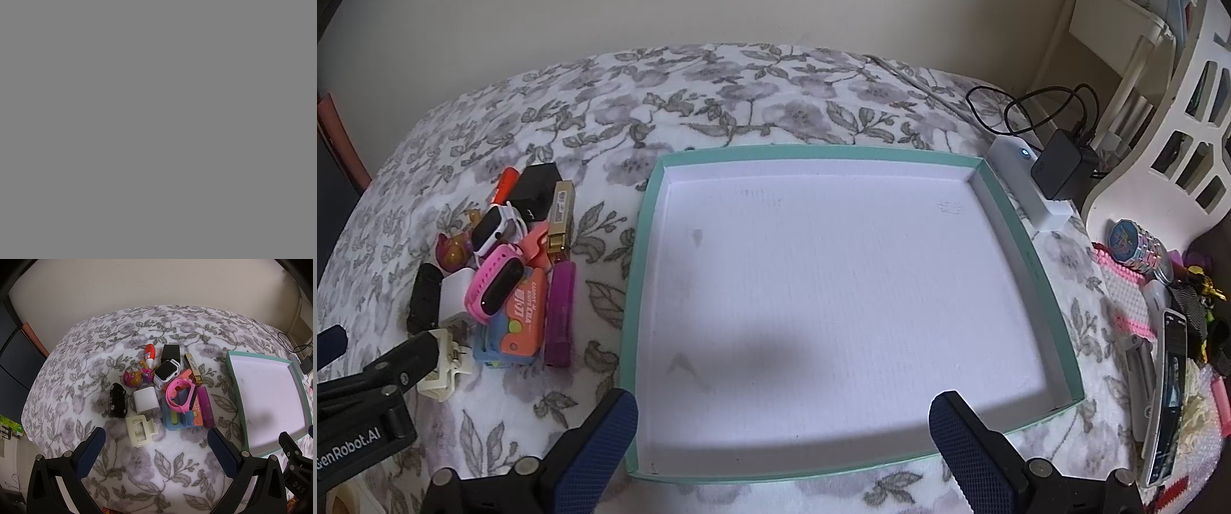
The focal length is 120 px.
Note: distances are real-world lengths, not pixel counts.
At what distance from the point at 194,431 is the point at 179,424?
0.03 metres

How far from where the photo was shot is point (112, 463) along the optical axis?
19.1 cm

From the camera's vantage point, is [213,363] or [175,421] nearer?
[175,421]

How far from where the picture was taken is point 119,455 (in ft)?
0.65

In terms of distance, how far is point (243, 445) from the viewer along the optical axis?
160mm

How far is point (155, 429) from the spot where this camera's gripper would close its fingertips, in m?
0.07

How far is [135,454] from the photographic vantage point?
19.6 centimetres

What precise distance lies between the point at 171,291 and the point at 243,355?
41.1 cm

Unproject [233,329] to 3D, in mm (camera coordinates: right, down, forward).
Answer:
(259, -214, 301)

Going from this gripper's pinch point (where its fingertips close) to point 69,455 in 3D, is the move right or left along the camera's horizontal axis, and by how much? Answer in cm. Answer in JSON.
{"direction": "left", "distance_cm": 6.1}

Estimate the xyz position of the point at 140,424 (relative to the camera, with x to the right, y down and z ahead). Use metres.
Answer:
(-0.027, 0.051, 0.200)

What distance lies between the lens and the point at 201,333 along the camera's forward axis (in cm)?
30.4

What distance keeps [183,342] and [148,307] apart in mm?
302

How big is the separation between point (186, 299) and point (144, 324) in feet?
0.79

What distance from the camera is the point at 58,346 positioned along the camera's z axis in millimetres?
484

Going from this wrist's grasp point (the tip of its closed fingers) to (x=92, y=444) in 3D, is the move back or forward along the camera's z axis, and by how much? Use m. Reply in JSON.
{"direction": "back", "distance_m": 0.050}

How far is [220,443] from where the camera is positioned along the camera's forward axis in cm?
8.0

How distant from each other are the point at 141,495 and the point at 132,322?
20.47 inches

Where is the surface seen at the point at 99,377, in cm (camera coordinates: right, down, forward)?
(-14.9, -4.4, 29.2)

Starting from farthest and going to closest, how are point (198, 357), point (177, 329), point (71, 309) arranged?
point (71, 309)
point (177, 329)
point (198, 357)

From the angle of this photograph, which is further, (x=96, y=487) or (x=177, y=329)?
(x=177, y=329)

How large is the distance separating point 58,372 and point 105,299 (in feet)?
1.46

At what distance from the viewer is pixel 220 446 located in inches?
3.13

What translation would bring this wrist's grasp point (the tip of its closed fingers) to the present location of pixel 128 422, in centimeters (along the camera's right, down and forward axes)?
(-4.6, 1.4, 6.4)

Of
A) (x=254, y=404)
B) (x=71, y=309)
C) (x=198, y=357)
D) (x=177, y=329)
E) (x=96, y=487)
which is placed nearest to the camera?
(x=96, y=487)

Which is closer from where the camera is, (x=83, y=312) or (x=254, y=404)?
(x=254, y=404)

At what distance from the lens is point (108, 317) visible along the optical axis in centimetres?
47.3
